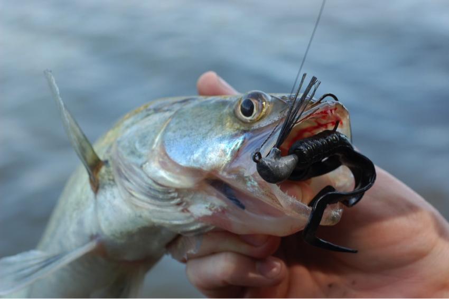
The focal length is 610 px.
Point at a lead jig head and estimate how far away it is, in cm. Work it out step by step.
Location: (276, 166)
Opposite edges: (257, 170), (297, 161)
Size in pixels = √((297 - 257)² + (170 - 161)²) = 41 px
Physical size ≈ 1.6 cm
Depth = focal length × physical size / size in pixels = 610 × 1.6 / 41 = 23.8 cm
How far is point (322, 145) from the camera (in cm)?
24.4
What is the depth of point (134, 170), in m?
0.299
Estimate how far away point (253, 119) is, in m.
0.260
